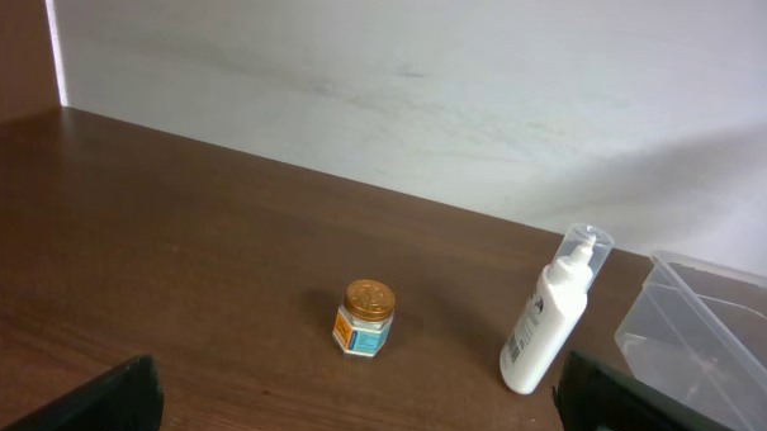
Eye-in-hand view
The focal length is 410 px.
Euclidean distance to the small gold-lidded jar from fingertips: 8.2 inches
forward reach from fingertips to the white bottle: 6.2 inches
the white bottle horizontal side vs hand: Right
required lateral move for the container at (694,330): Right
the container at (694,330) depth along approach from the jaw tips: 6.8 inches
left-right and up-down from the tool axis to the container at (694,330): Right by 9.8 inches, down by 5.2 inches
